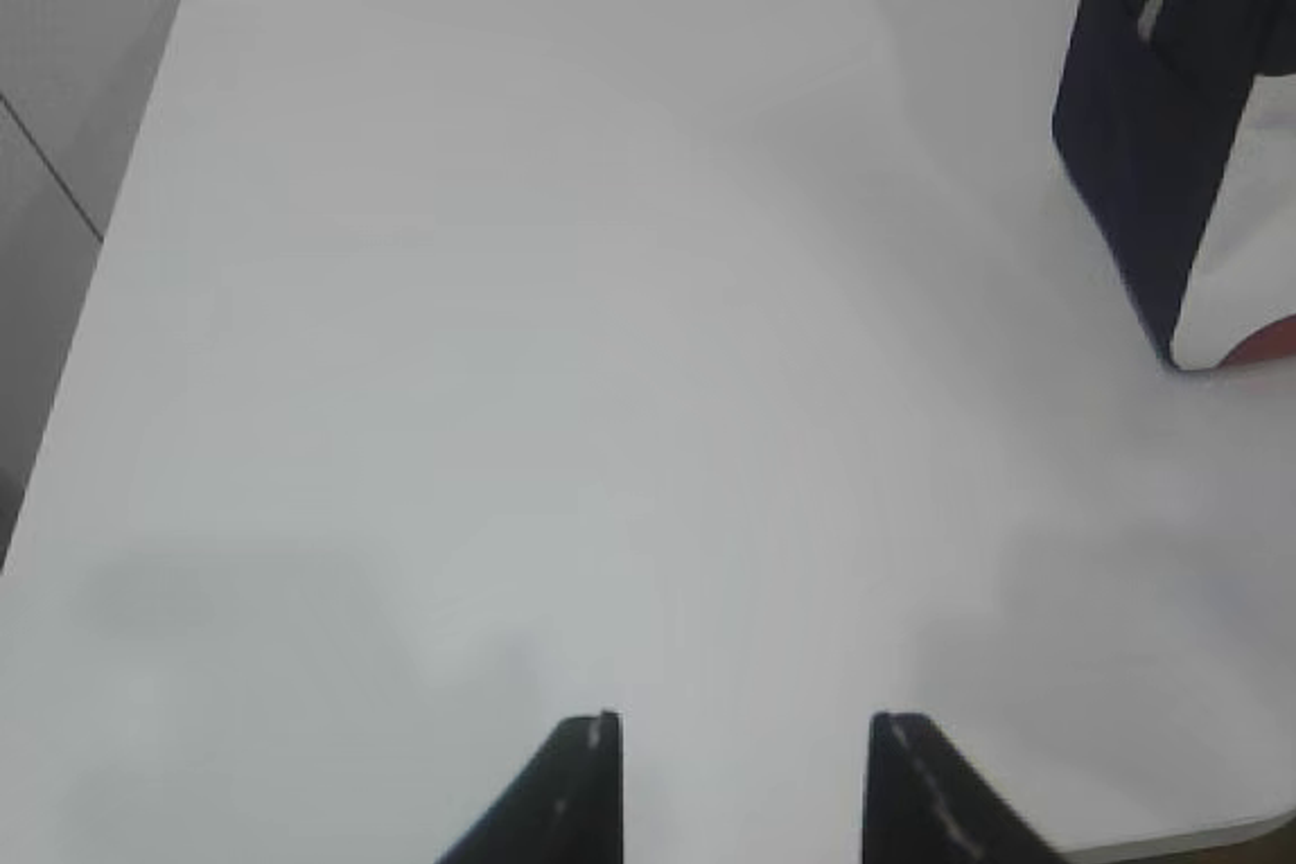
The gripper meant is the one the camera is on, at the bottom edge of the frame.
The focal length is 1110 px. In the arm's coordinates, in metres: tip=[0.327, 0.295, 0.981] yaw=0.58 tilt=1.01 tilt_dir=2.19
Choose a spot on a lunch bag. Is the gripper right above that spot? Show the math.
Lunch bag: pixel (1242, 181)
Going straight down, the gripper lands: below the picture
Offset right in the picture ≈ 0.146 m
Offset up in the picture ≈ 0.241 m
Picture right, in the arm's axes = (cos(yaw), sin(yaw)) = (cos(0.58), sin(0.58)) = (0.836, 0.548)
Picture up, in the arm's axes = (-sin(yaw), cos(yaw)) = (-0.548, 0.836)
Move = offset right · picture right + offset up · picture up = 0.146 · (0.836, 0.548) + 0.241 · (-0.548, 0.836) = (-0.010, 0.281) m
Goal = tip + move = (0.327, 0.295) + (-0.010, 0.281) = (0.317, 0.576) m
Distance to move = √((-0.010)² + 0.281²) = 0.281 m
Lined up (within 0.02 m)? 0.281 ≥ 0.02, so no
